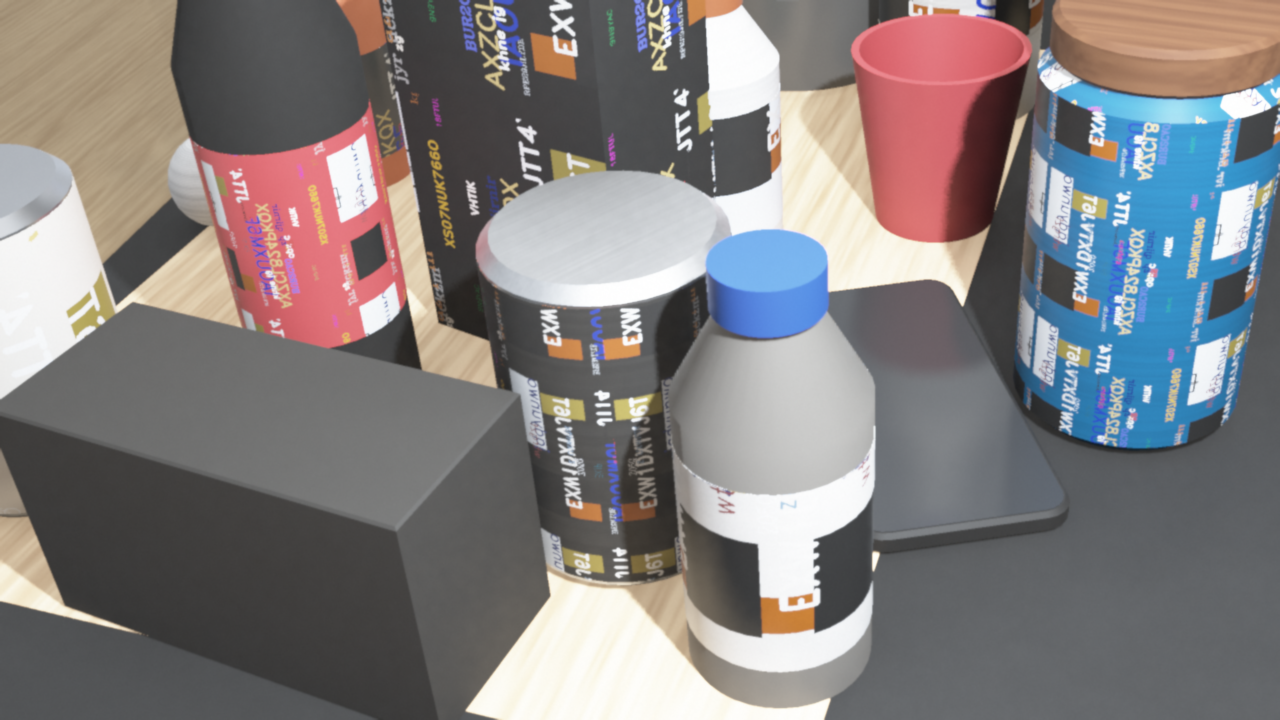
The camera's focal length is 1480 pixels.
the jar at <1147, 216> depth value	0.44 metres
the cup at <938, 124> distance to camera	0.58 metres
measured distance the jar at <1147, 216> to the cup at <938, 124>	0.15 metres
